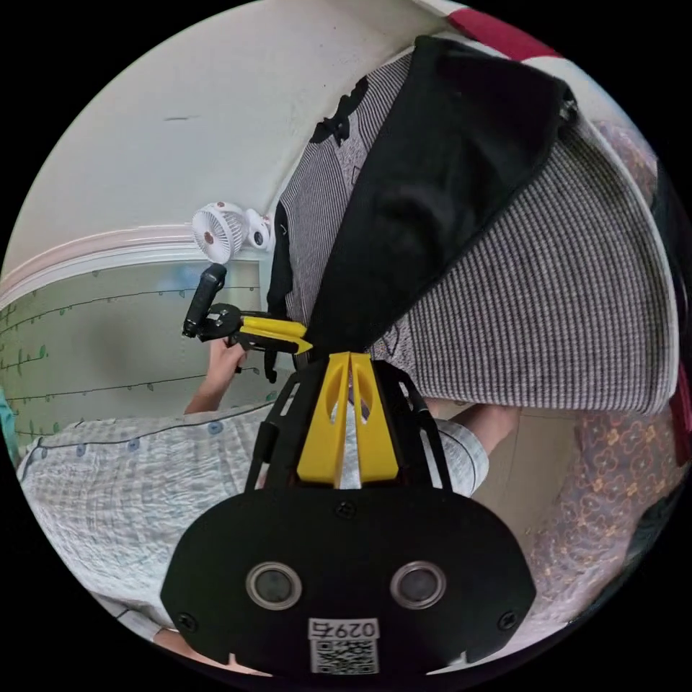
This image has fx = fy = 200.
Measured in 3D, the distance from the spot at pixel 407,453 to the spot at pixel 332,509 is 1.3 inches.
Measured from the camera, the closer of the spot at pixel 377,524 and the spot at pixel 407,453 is the spot at pixel 377,524.
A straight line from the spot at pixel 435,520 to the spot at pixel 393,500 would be 0.5 inches long.
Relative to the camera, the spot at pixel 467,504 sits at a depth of 1.6 inches.
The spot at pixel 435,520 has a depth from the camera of 1.5 inches.
